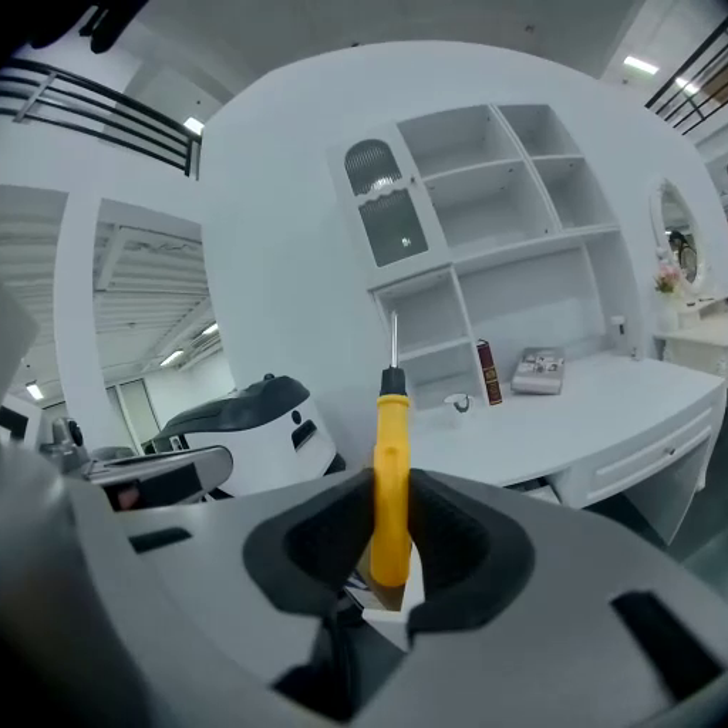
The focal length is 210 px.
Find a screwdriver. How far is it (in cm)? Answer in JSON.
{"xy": [387, 485], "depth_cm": 10.1}
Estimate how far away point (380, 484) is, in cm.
10.2
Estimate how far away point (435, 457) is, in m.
0.537
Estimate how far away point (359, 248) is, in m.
0.685
